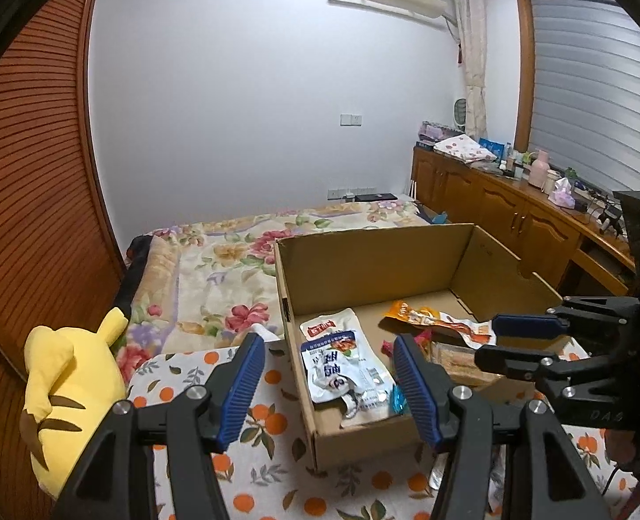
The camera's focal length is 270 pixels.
What's the camera's distance to pixel [148, 286], in m? Return JSON.
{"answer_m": 0.70}
What is the distance between the camera and the floral bedspread seen at [226, 276], in m? Return JSON.
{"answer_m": 0.92}
Q: distance between the floral bedspread seen at [226, 276] and the orange-fruit-print cloth seen at [283, 497], in m? Return JSON.
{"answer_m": 0.82}
If you measured from the camera, would pixel [177, 118] or the orange-fruit-print cloth seen at [283, 497] be closer? Return JSON.
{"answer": "orange-fruit-print cloth seen at [283, 497]"}
Depth of pixel [170, 217] from the viewer, in m? Return JSON.
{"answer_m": 1.82}
So how far away from us is pixel [372, 144] in this picture, in m? Return JSON.
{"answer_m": 1.98}
distance from camera to pixel [550, 155], in m? Return JSON.
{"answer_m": 1.21}
please estimate depth for pixel [449, 61]
(Unit: m) Return JSON.
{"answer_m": 1.67}
